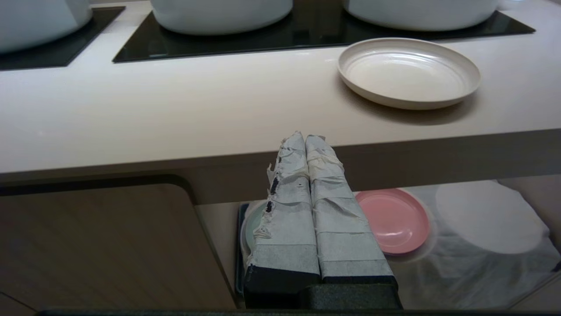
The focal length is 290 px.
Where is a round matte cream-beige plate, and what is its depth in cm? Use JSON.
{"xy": [412, 75], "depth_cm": 44.0}
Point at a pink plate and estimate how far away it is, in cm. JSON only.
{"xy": [394, 211], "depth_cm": 73.9}
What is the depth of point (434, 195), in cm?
78.7
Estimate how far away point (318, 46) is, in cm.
52.9
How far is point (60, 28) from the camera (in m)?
0.587
